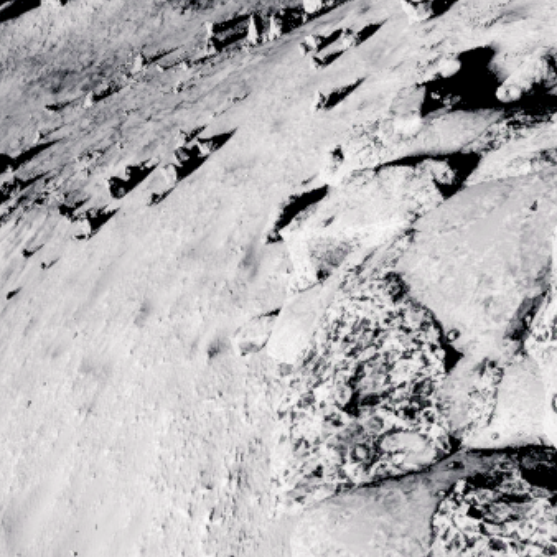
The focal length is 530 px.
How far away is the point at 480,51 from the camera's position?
21.0ft

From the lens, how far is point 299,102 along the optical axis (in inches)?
381

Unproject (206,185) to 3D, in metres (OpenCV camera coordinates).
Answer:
(-1.22, -1.58, 9.89)

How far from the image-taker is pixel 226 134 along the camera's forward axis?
37.7 feet

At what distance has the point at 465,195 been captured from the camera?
12.8ft

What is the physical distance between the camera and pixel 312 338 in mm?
4145

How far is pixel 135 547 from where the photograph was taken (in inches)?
171

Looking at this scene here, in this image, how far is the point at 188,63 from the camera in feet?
131

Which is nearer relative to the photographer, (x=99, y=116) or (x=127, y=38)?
(x=99, y=116)

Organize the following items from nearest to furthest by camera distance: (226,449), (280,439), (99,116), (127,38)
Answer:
(280,439), (226,449), (99,116), (127,38)

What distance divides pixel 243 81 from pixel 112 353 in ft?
33.6

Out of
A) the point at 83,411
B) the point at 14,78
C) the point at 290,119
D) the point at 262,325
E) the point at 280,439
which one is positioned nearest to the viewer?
the point at 280,439

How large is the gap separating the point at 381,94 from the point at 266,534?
600 cm

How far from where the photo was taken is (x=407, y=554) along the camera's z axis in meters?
2.47

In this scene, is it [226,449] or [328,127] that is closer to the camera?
[226,449]

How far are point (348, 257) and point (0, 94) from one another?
8647 centimetres

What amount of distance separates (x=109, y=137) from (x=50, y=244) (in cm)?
1268

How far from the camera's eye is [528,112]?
4.39 metres

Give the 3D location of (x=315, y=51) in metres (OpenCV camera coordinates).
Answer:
(0.86, -4.72, 11.99)

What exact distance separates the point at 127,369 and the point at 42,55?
95439 millimetres

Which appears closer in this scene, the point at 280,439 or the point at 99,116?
the point at 280,439

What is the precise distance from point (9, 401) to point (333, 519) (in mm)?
7264

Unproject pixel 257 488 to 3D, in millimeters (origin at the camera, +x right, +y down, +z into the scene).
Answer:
(-151, 1605, 3858)
